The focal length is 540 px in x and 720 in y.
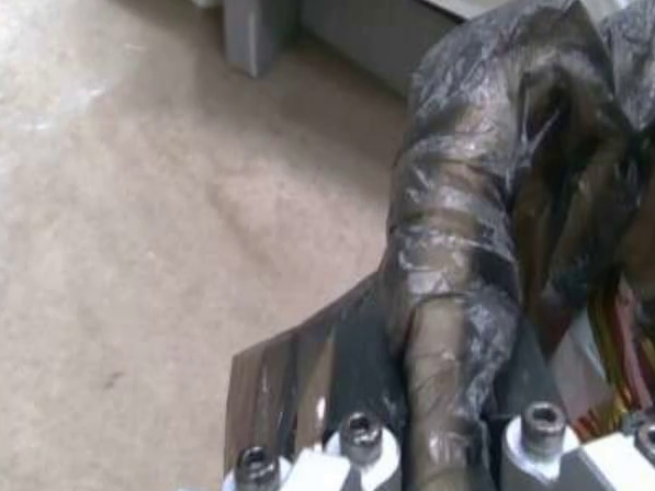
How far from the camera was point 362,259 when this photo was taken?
2.274 ft

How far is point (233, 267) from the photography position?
652 mm

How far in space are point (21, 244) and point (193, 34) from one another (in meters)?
0.369

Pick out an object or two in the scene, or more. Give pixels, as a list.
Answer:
- dark liner (464, 248)

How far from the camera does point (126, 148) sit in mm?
717

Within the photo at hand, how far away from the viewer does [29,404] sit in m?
0.527

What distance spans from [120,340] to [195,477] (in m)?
0.142

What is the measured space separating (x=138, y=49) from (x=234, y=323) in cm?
38.8

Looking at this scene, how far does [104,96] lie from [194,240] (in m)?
0.222

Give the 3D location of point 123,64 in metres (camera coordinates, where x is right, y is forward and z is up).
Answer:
(-0.286, 0.798, 0.191)

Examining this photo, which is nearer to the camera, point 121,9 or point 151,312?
point 151,312

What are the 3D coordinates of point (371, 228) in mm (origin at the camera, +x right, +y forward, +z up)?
(60, 722, 16)

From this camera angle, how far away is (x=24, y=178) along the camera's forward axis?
2.177 ft

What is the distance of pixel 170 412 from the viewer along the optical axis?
1.793 ft

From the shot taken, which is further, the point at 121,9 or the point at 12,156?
the point at 121,9

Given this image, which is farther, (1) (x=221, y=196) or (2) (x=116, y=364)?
(1) (x=221, y=196)

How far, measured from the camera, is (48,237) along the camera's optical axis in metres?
0.628

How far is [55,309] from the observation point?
1.909 ft
